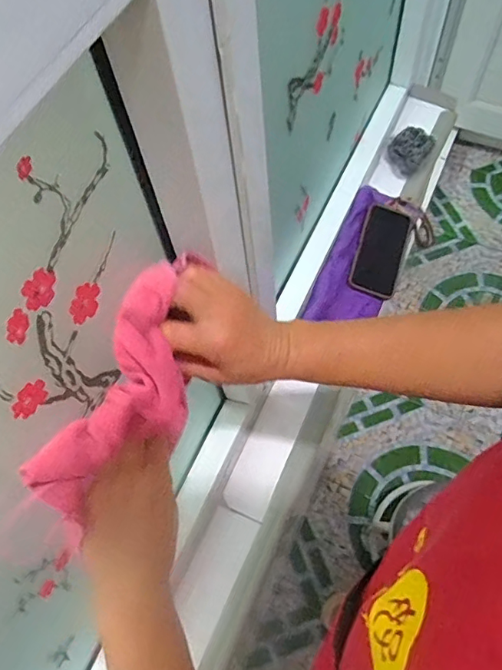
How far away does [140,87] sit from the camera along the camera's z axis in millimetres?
287

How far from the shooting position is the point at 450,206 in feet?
6.111

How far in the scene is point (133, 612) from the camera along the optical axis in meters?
0.346

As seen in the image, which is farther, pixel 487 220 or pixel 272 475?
pixel 487 220

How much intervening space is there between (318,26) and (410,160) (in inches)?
18.55

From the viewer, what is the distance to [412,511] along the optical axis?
111.5 centimetres

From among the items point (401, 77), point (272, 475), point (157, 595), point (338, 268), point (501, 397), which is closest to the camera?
point (157, 595)

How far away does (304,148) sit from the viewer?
0.673 meters

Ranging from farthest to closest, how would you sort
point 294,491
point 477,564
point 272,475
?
point 294,491 > point 272,475 > point 477,564

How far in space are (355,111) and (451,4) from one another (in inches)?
40.00

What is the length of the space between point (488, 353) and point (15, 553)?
0.525m

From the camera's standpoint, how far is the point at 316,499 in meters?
1.355

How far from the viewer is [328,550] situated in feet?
4.213

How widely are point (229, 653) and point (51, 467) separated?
1.112 m

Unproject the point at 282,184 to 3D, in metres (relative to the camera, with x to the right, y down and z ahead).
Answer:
(0.040, -0.193, 0.652)

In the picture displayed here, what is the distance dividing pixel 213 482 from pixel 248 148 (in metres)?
0.481

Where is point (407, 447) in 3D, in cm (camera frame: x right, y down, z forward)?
(43.0, 30.9, 140.0)

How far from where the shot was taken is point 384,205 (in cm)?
91.1

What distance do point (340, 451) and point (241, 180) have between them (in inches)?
44.75

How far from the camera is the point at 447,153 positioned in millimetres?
1922

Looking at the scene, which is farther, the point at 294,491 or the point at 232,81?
the point at 294,491

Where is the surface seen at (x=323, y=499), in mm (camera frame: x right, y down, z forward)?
(193, 437, 1357)
